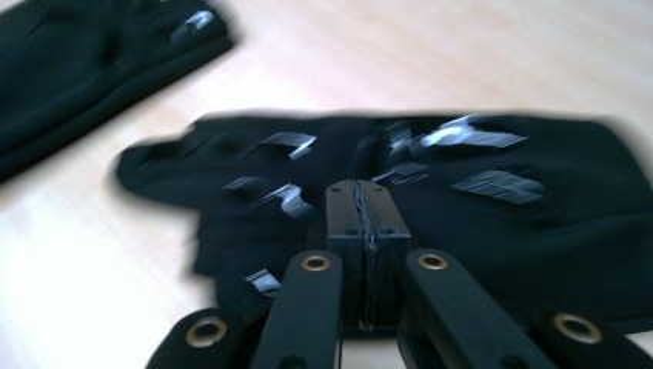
(1) Which is closer to where the photo was taken from, point (88, 42) or point (236, 272)? Reply in plain English.
Solution: Closer: point (236, 272)
(2) Is point (615, 76) more distant from the camera than 12 inches? Return a boolean.
Solution: False
(3) Which is further off, point (136, 277) or point (107, 151)? Reply in plain English.
Solution: My answer is point (107, 151).
(4) Checking: how far is point (48, 148) from my camera right now? Reply in plain English.
Solution: 5.5 inches or so.
(5) Depth to point (165, 140), please. Reply in plain English.
Solution: Point (165, 140) sits about 5.7 inches away.
